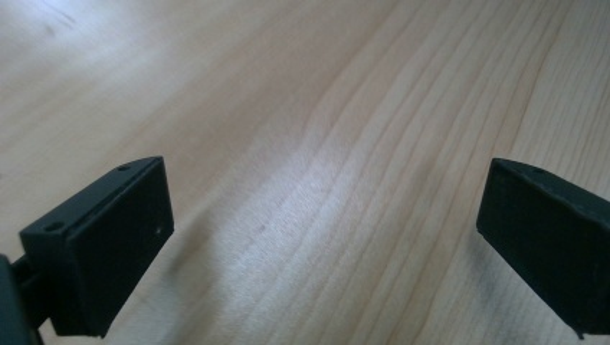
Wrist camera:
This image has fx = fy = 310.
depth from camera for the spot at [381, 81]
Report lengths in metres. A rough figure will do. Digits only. 0.14
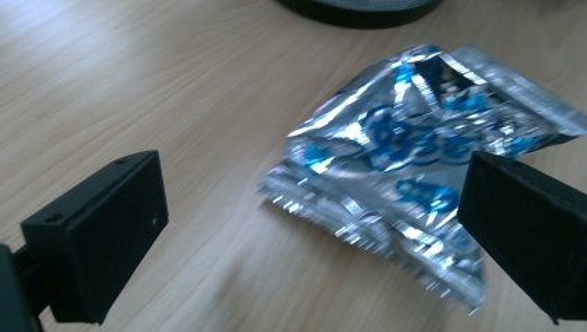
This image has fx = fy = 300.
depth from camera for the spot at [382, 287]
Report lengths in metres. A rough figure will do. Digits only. 0.15
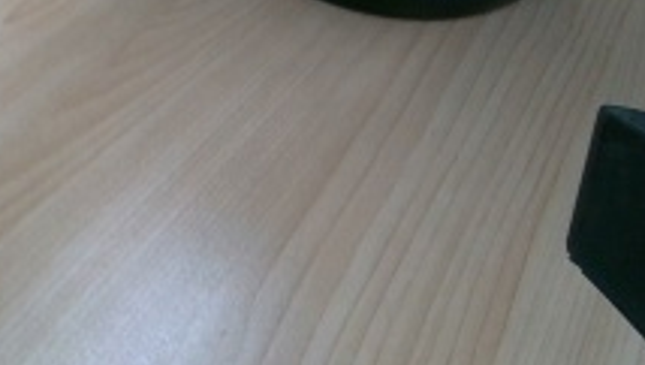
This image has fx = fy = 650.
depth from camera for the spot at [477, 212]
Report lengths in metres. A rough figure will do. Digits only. 0.26
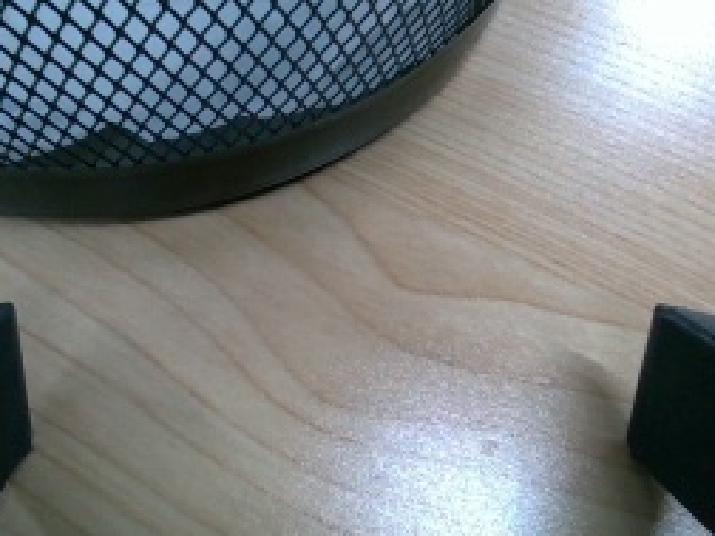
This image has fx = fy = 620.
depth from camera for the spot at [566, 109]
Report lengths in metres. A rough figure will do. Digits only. 0.13
